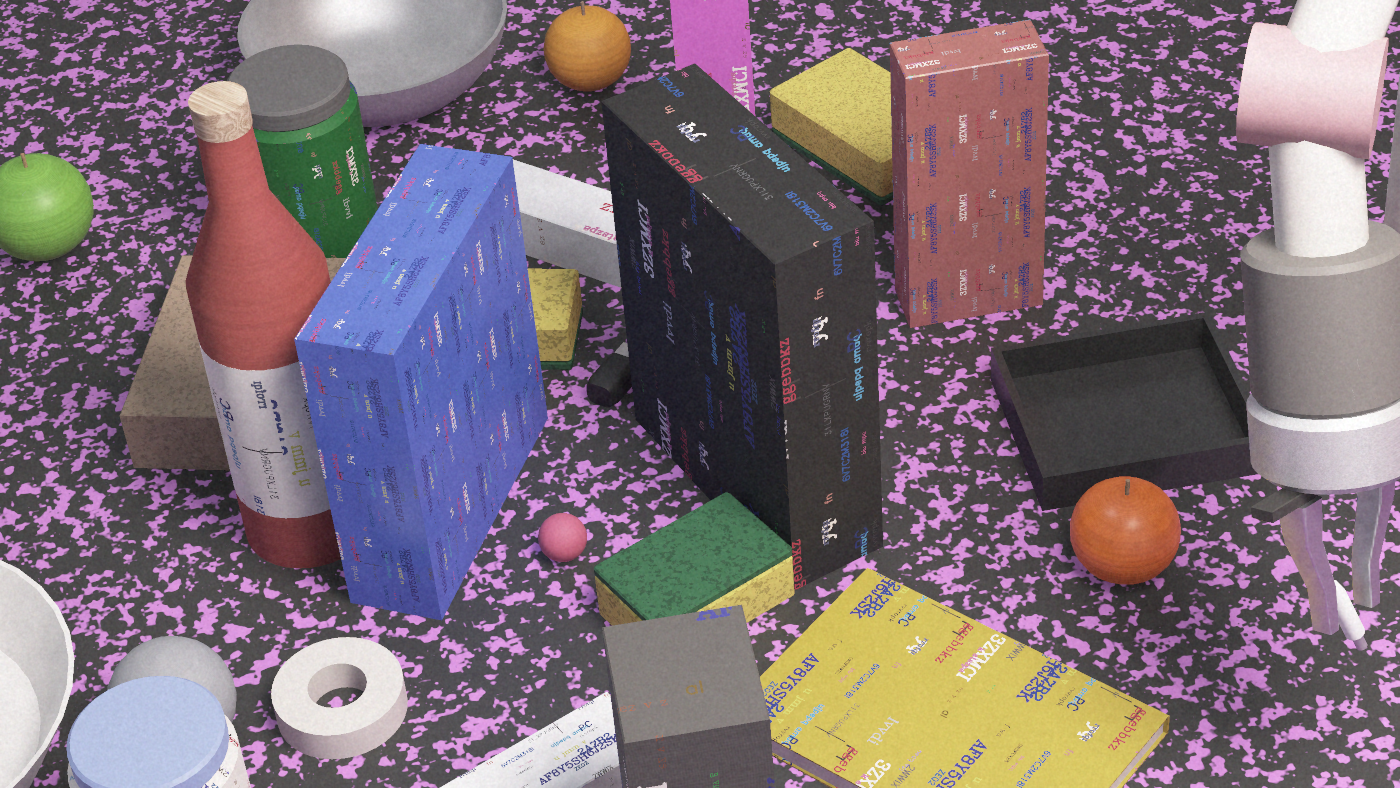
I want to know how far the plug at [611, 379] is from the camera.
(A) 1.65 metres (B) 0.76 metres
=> A
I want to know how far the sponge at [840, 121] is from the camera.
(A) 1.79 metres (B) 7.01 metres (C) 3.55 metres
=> A
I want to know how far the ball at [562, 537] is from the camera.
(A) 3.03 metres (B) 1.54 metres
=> B
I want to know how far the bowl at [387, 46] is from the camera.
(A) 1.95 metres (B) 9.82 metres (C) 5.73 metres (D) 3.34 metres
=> A
